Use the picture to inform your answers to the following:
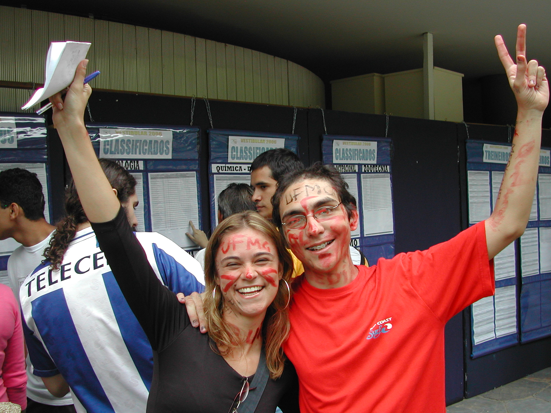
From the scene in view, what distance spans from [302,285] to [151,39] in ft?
9.03

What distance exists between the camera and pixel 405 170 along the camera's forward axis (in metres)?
4.39

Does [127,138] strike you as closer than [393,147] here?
Yes

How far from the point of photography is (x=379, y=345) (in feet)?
4.50

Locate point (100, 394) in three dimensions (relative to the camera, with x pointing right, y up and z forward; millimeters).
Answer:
(-613, -659, 1659)

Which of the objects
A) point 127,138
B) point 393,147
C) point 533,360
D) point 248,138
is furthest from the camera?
point 533,360

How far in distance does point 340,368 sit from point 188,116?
2.27 m

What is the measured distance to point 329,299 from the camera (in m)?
1.48

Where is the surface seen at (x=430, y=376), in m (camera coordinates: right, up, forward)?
(0.46, -0.51, 1.40)

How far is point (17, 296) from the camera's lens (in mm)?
2506

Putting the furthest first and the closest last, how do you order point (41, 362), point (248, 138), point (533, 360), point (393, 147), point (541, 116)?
point (533, 360), point (393, 147), point (248, 138), point (41, 362), point (541, 116)

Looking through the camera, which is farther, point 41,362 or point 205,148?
point 205,148

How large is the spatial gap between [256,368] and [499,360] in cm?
437

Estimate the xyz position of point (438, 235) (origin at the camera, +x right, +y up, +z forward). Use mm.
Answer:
(1578, -282, 4567)

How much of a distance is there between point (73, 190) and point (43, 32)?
2.02 meters

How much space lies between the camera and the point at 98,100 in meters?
2.83

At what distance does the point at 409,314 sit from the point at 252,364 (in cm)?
49

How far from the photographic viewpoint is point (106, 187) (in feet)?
3.91

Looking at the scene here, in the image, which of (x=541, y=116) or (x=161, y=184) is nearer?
(x=541, y=116)

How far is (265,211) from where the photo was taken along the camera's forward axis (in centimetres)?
255

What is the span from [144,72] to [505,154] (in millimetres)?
3751

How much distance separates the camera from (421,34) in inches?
186

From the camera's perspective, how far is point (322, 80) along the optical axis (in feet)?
19.4
